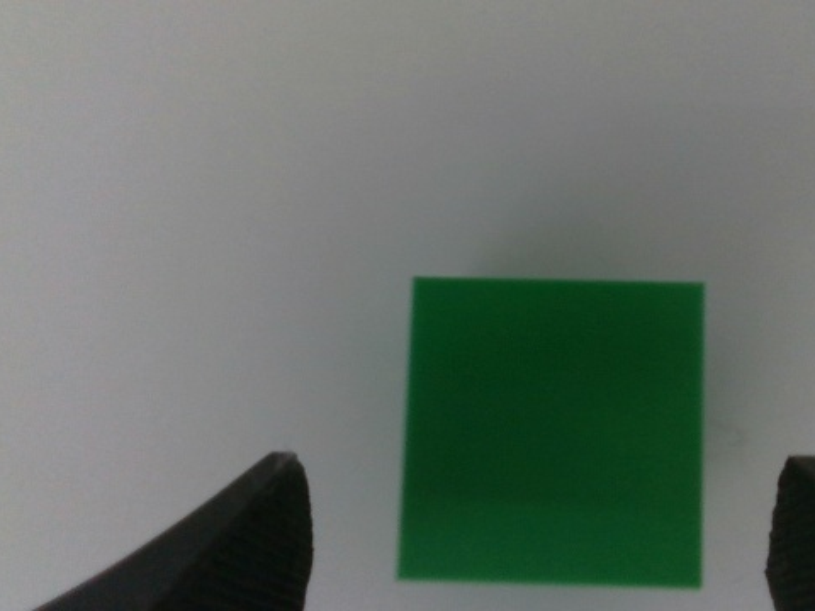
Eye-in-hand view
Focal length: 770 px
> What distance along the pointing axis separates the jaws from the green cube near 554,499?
13 millimeters.
